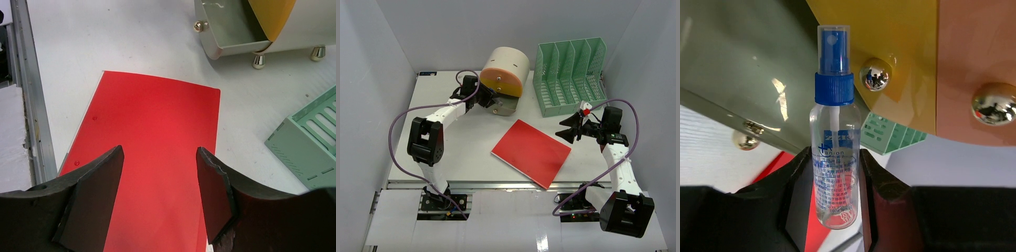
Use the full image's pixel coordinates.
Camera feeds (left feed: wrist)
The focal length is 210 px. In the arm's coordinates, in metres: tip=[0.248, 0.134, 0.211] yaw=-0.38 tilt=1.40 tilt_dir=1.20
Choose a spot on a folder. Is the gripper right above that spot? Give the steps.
Folder: at (152, 136)
Where the gripper would land: (167, 200)
Gap right in the image: about -0.027 m
Gap up in the image: about 0.108 m
Image right, in the arm's axes = (cos(yaw), sin(yaw)) = (cos(-0.38), sin(-0.38)) = (0.929, -0.371)
Image up, in the arm's axes = (-sin(yaw), cos(yaw)) = (0.371, 0.929)
Move = gap right * image right + gap up * image up = -0.027 * (0.929, -0.371) + 0.108 * (0.371, 0.929) = (0.015, 0.110) m
New position = tip + move = (0.248, 0.134) + (0.015, 0.110) = (0.263, 0.244) m
Distance to move = sqrt(0.015^2 + 0.110^2) = 0.111 m
Lined up (within 0.02 m)? 0.111 >= 0.02, so no
